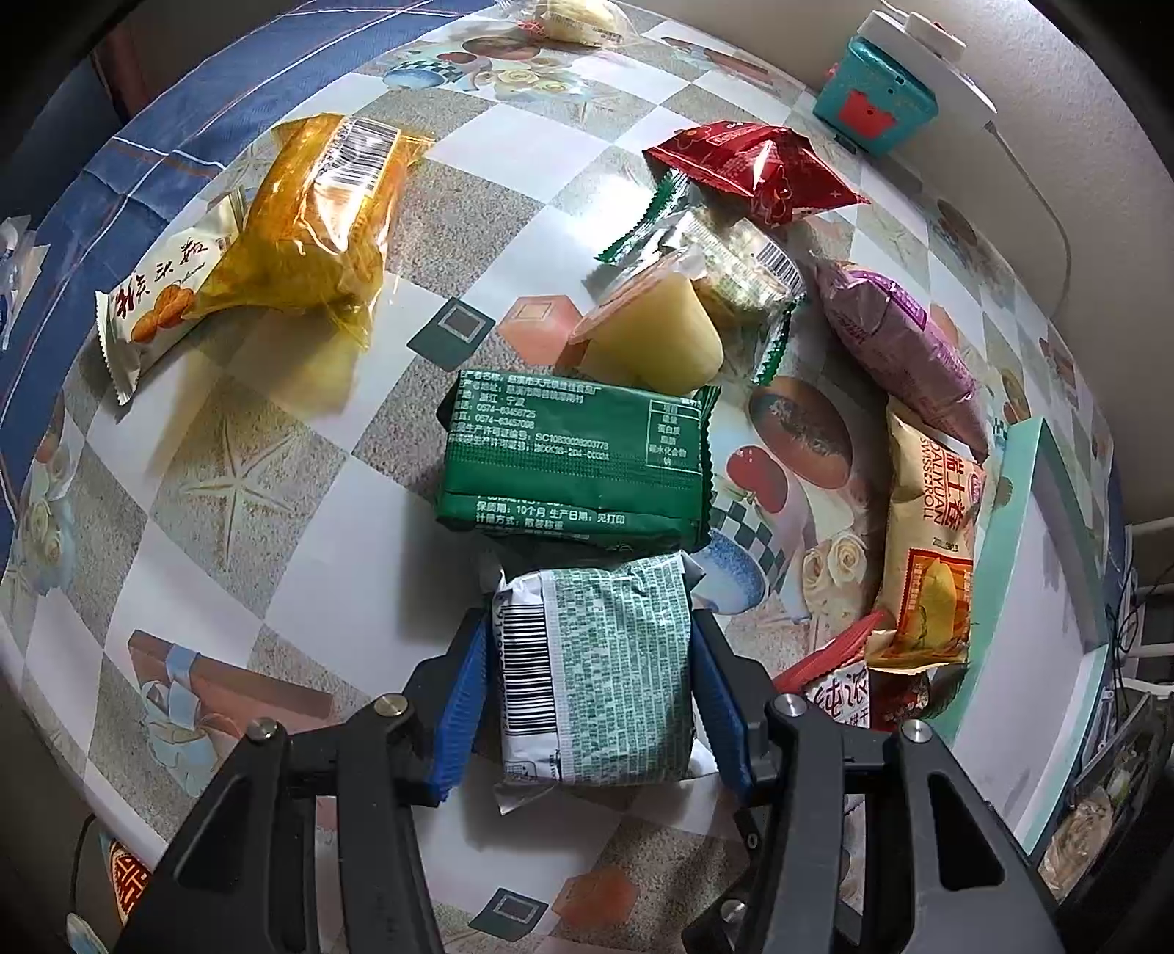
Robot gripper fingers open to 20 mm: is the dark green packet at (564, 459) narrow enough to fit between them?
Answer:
No.
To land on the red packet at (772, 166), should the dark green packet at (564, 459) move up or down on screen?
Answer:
Up.
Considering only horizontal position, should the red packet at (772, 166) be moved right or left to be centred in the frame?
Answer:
Left.
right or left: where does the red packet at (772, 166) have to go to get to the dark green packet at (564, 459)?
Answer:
Left.
